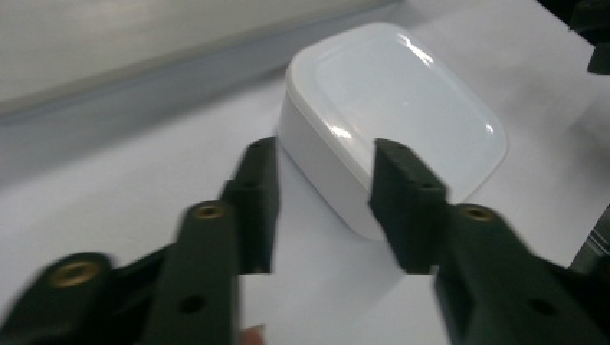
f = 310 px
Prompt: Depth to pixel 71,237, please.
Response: 16.3 centimeters.

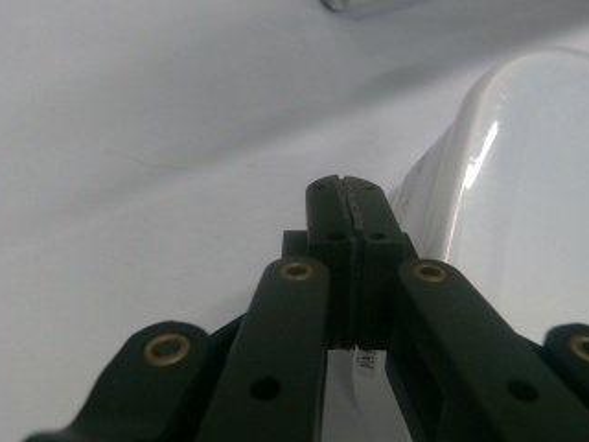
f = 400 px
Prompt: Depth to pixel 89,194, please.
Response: 13.6 centimeters.

